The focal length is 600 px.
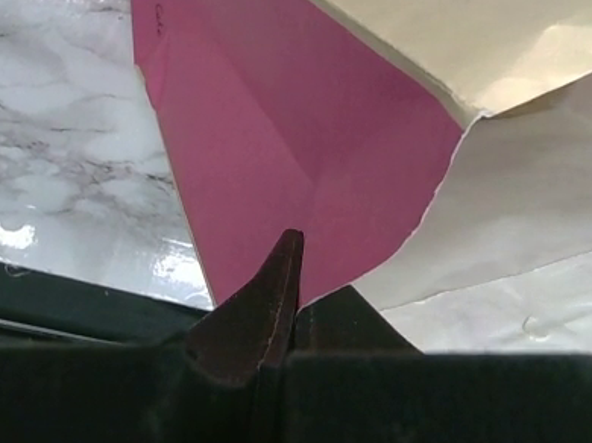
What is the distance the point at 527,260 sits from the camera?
207 mm

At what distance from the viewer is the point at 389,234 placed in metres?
0.10

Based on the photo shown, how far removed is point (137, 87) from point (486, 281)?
21.9 centimetres

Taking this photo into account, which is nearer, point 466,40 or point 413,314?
point 466,40

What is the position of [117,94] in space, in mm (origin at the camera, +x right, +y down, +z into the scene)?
(-97, -69, 325)

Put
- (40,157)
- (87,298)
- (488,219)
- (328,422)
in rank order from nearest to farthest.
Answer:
(328,422), (488,219), (40,157), (87,298)

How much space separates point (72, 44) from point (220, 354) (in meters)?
0.28

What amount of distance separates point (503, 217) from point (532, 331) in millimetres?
51

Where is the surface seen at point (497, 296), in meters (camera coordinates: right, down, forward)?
(0.067, 0.025, 0.197)

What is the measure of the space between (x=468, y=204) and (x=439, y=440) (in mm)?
212

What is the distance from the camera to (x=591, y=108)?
0.27 metres

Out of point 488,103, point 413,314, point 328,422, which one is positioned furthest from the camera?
point 413,314

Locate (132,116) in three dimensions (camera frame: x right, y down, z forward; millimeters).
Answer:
(-90, -59, 330)

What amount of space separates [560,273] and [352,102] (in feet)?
0.44

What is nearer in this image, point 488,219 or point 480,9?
point 480,9

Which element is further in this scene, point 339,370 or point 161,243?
point 161,243

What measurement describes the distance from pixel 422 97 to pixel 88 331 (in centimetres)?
31.1

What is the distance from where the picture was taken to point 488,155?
26.0 cm

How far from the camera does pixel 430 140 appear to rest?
0.08 m

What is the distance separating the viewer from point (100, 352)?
0.117 feet

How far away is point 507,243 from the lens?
21.3cm

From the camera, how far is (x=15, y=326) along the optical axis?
13.24 inches

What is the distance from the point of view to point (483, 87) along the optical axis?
2.86 inches
